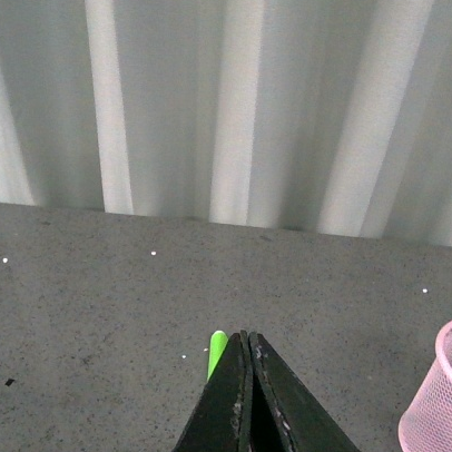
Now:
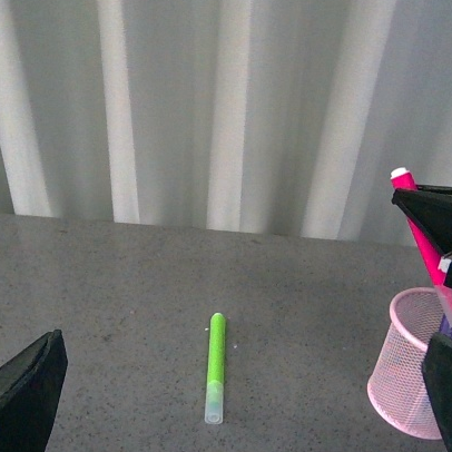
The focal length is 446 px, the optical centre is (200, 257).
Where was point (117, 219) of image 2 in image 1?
[108, 209]
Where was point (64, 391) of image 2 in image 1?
[30, 431]
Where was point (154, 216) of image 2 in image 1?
[150, 206]
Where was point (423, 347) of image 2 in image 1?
out of view
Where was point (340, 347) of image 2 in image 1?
[364, 376]
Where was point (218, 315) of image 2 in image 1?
[220, 333]
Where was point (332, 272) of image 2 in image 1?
[353, 277]
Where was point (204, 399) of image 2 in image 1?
hidden
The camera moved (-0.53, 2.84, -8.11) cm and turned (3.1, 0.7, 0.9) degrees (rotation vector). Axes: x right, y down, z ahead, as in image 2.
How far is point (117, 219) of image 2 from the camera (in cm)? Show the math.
In image 1: (108, 209)
Lens distortion: small
Without the rotation = (108, 209) rotated by (-3.1, -0.7, -0.9) degrees = (102, 235)
Disparity in y = 235 − 219 = 16 px
Pixels from centre = 235 − 257 = -22 px
Depth = (focal length × move down − pixels from centre × move ahead) ÷ disparity = (446 × 2.84 − (-22) × (-8.11)) ÷ 16 = (1266.64 − 178.42) ÷ 16 = 1088.22 ÷ 16 = 68.0 cm
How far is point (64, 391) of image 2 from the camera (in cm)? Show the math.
In image 1: (30, 431)
Lens distortion: small
Without the rotation = (30, 431) rotated by (-3.1, -0.7, -0.9) degrees = (23, 463)
Disparity in y = 463 − 391 = 72 px
Pixels from centre = 463 − 257 = 206 px
Depth = (focal length × move down − pixels from centre × move ahead) ÷ disparity = (446 × 2.84 − 206 × (-8.11)) ÷ 72 = (1266.64 − (-1670.66)) ÷ 72 = 2937.3 ÷ 72 = 40.8 cm
